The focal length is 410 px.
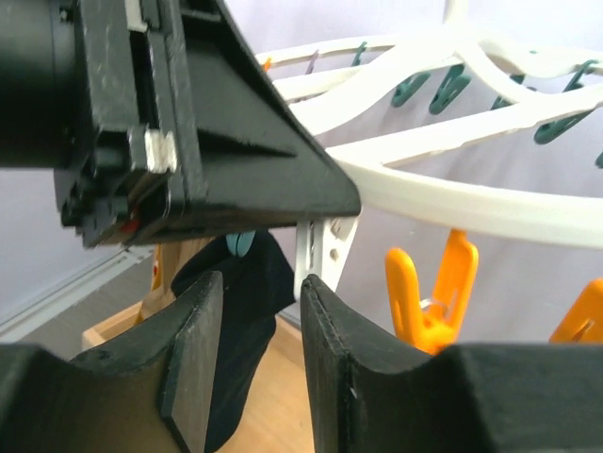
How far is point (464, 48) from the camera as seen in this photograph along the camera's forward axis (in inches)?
11.79

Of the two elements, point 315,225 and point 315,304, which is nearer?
point 315,304

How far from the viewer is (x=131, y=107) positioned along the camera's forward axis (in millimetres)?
90

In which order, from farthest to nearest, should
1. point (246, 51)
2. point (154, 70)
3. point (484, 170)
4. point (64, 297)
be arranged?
point (64, 297)
point (484, 170)
point (246, 51)
point (154, 70)

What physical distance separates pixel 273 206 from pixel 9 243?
58.0 cm

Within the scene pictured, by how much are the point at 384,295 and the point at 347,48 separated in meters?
0.39

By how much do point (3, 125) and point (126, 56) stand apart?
35mm

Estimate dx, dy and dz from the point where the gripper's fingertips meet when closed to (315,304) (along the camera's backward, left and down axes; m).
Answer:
(0.035, -0.019, 0.002)

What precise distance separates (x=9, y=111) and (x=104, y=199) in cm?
3.0

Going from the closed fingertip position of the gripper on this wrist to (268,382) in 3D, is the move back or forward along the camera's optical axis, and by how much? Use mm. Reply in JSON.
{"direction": "forward", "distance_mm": 433}

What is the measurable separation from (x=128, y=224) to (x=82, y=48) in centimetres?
4.4

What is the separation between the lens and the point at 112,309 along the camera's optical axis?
2.018 ft

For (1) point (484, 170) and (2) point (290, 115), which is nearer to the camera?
(2) point (290, 115)

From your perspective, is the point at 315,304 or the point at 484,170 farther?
the point at 484,170

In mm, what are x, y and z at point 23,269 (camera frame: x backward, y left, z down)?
(-579, 422, 65)

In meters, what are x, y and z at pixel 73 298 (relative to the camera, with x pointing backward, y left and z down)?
(-0.611, 0.361, 0.114)

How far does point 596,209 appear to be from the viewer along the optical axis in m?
0.15

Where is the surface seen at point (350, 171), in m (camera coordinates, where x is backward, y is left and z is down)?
(-0.174, -0.020, -0.023)

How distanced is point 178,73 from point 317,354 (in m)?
0.08

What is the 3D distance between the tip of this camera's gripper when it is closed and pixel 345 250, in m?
0.04

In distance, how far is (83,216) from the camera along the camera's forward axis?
118 mm

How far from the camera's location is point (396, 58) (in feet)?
0.93

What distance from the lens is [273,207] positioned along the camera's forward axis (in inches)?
5.18

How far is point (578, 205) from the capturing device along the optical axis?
14.8 centimetres

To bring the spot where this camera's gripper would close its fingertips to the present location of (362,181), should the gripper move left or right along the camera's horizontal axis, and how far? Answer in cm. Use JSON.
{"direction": "right", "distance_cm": 4.0}

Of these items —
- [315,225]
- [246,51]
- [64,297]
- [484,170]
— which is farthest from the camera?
[64,297]

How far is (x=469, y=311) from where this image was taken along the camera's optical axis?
0.61 m
